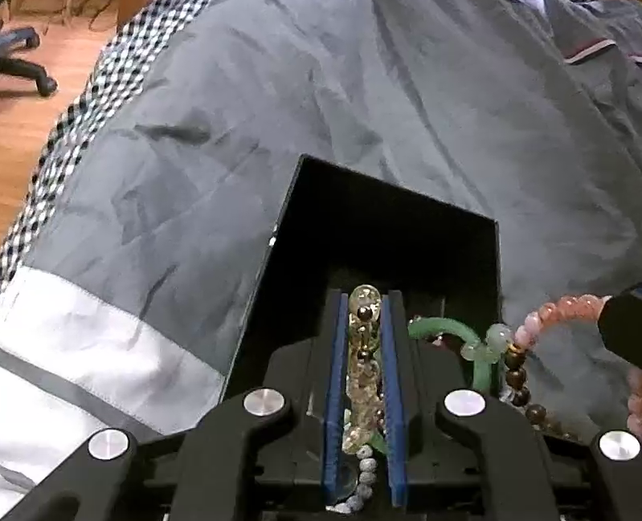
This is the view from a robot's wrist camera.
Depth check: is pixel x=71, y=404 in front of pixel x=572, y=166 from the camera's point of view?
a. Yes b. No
a
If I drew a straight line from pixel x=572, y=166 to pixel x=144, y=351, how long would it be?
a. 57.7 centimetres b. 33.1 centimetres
b
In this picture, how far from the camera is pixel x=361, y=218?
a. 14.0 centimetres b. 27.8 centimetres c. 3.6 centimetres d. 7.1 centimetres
b
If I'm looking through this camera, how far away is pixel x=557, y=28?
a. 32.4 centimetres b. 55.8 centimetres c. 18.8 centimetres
b
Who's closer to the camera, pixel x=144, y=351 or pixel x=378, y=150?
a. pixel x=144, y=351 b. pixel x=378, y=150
a
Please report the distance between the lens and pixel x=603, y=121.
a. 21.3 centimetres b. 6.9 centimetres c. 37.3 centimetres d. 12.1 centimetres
c
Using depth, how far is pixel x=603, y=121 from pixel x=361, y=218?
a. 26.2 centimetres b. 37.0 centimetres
a
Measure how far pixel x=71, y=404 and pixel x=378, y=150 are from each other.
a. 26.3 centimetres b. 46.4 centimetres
a
